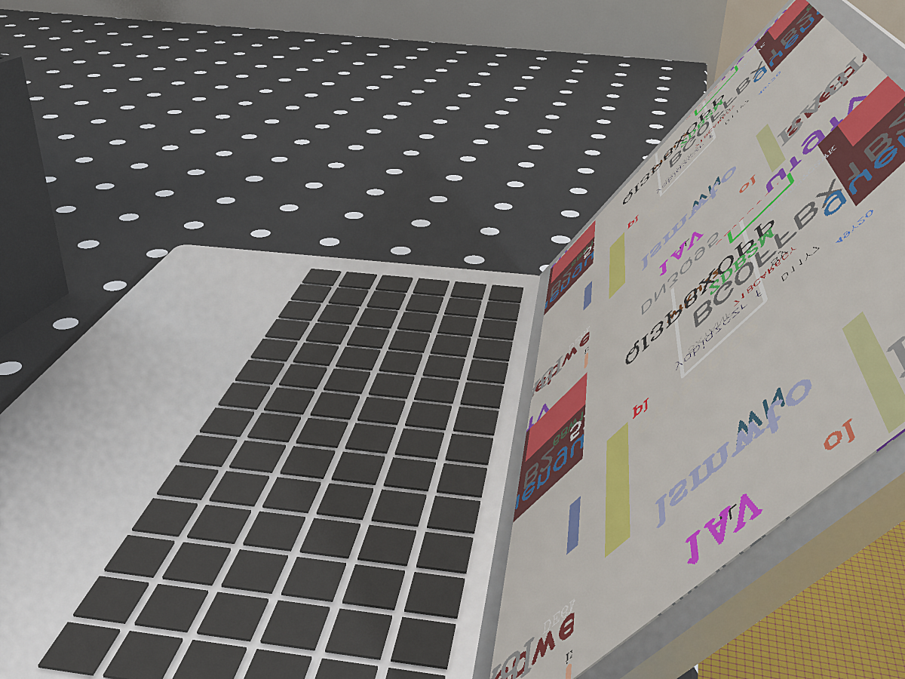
For this image, is pixel (253, 647) less than 110 mm away from the camera? True or false?
Answer: False.
For this image, is pixel (91, 551) less than 170 mm away from the camera? True or false?
Answer: False.
For this image, is the laptop seen at (494, 421) less than 300 mm away from the camera? True or false?
Answer: False.
For this image, is pixel (860, 145) less than 100 mm away from the camera? True or false?
Answer: False.
For this image, is pixel (650, 333) less than 690 mm away from the camera? True or false?
Answer: True.
For this image, is pixel (115, 161) less than 1000 mm away from the camera? True or false?
Answer: True.
Along the viewing direction, how far away is pixel (669, 517) (mm)? Digits only.
Answer: 216
